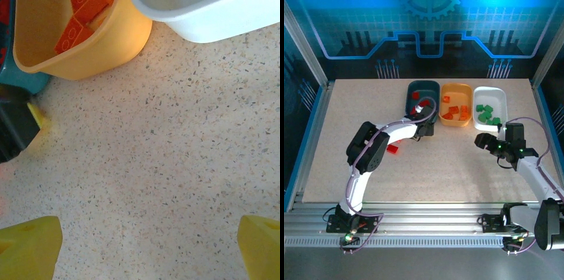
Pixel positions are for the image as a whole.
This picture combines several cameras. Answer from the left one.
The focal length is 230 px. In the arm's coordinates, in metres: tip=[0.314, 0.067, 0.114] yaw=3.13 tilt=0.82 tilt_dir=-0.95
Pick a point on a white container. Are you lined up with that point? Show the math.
White container: pixel (220, 20)
Going straight down, the gripper lands at: (220, 204)
Error right in the picture ~ 0.023 m
Error up in the picture ~ 0.123 m
Picture right, in the arm's axes = (cos(yaw), sin(yaw)) = (cos(3.13), sin(3.13)) = (-1.000, 0.012)
Picture up, in the arm's axes = (-sin(yaw), cos(yaw)) = (-0.012, -1.000)
Move = error right * picture right + error up * picture up = 0.023 * (-1.000, 0.012) + 0.123 * (-0.012, -1.000) = (-0.024, -0.123) m
Target = tip + move = (0.314, 0.067) + (-0.024, -0.123) = (0.290, -0.056) m
Distance to move = sqrt((-0.024)**2 + (-0.123)**2) = 0.125 m
Lined up (within 0.02 m)? 0.125 >= 0.02, so no
